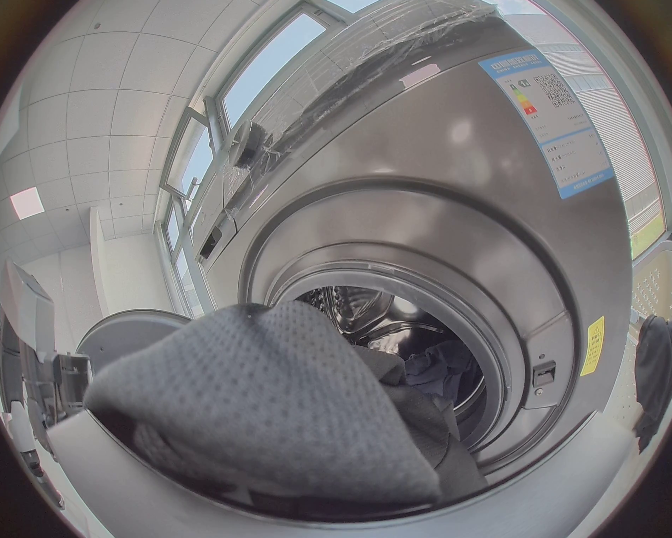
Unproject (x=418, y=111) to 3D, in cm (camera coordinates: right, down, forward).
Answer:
(5.7, -10.9, 9.5)

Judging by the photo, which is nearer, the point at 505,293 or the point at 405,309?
the point at 505,293

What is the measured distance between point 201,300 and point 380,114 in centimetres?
280.4

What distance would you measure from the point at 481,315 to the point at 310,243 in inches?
6.50

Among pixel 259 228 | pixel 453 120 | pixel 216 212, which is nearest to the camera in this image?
pixel 453 120

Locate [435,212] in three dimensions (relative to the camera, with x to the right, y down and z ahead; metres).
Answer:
(0.069, -0.040, 0.115)

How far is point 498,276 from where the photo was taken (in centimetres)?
10.2

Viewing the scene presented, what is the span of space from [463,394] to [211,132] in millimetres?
2343

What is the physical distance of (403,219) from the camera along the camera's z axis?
0.130 metres

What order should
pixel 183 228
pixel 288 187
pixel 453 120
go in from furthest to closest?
pixel 183 228, pixel 288 187, pixel 453 120

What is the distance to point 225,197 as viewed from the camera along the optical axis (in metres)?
0.223

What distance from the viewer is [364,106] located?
0.365 feet

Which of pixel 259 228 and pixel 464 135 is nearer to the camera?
pixel 464 135

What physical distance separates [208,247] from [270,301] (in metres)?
0.176

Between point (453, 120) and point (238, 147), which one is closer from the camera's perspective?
point (453, 120)

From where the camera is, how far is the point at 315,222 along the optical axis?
17.3cm

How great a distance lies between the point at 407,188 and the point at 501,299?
106mm

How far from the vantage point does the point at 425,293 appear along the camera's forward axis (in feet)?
0.426

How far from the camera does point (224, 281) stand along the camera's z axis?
300 millimetres

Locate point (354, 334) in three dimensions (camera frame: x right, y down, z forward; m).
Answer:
(0.057, 0.204, 0.553)

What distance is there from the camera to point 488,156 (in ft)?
0.270

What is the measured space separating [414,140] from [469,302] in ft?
0.403

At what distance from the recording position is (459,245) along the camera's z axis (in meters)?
0.113
